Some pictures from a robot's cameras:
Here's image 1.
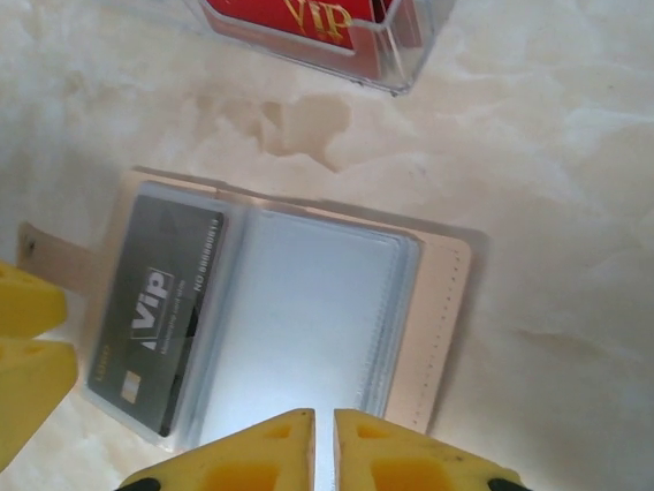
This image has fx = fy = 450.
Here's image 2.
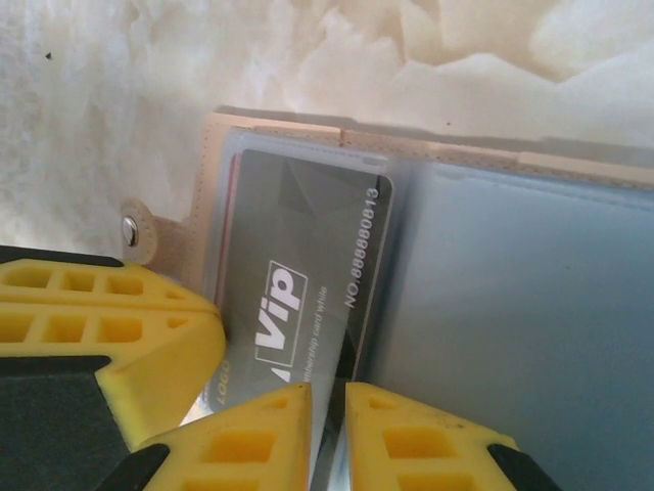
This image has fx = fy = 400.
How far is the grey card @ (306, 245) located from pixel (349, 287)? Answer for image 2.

Around 1.7 centimeters.

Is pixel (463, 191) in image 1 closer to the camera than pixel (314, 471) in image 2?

No.

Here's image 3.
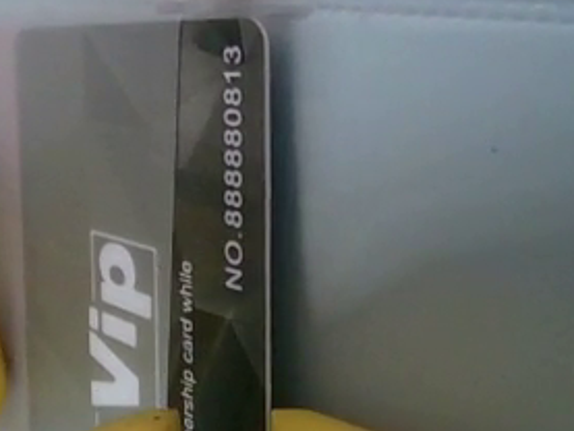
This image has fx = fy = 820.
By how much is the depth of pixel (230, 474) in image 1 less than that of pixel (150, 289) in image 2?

5.1 centimeters.

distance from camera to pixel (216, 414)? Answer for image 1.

Around 15.9 centimeters.

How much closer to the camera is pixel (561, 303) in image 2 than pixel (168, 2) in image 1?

14.7 centimeters.

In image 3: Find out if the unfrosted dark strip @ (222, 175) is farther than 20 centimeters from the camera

No.

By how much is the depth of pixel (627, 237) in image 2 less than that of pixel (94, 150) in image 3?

4.6 centimeters.

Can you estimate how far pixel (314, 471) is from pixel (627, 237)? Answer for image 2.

Around 9.0 centimeters.

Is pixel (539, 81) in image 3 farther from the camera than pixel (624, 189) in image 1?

No.

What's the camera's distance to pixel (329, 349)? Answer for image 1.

Around 14.4 centimeters.

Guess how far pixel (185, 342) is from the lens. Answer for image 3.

Around 10.0 centimeters.

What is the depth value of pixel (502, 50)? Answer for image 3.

Around 7.4 centimeters.

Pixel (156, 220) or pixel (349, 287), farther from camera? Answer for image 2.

Pixel (156, 220).

